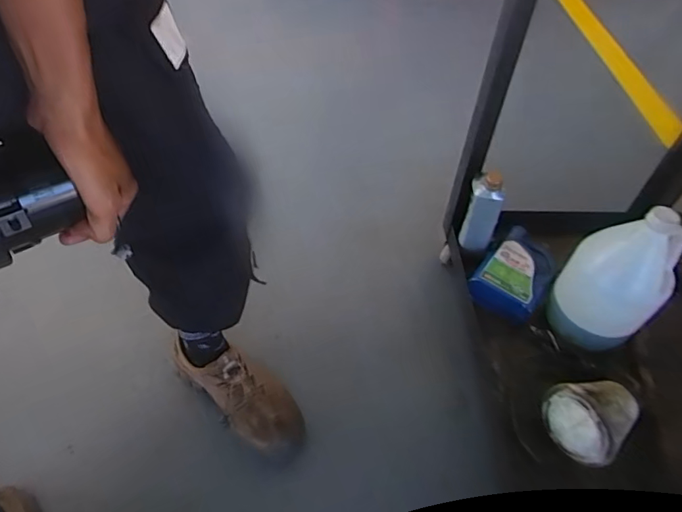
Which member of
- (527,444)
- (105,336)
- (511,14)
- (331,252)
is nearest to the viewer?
(511,14)

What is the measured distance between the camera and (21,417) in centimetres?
80.9

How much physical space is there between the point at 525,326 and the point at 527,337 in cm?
2.2

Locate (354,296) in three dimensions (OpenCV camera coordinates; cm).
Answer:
(3.1, 9.0, 109.1)

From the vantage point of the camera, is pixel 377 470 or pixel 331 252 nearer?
pixel 377 470

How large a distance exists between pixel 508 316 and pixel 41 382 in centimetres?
87.2

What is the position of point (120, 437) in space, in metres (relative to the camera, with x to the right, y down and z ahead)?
(-0.387, 0.317, 0.856)

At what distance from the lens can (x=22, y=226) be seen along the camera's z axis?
1.234 feet

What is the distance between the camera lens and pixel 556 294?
0.933 m

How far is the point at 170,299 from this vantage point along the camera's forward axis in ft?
1.973

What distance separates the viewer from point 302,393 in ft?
2.989

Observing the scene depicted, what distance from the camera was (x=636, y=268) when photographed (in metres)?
0.807

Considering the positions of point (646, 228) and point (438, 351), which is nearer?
point (646, 228)

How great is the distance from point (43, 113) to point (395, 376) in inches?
29.57

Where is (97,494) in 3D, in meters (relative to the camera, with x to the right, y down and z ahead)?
(-0.400, 0.391, 0.802)

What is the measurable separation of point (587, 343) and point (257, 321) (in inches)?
24.91

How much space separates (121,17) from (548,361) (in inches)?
34.74

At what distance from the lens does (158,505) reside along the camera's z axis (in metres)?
0.816

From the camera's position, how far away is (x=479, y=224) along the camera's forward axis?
3.194ft

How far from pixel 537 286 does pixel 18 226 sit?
3.035 feet

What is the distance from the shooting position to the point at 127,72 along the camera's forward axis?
1.308ft

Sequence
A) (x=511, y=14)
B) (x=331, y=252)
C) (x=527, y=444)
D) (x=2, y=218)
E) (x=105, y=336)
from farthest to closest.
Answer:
(x=331, y=252), (x=105, y=336), (x=527, y=444), (x=511, y=14), (x=2, y=218)
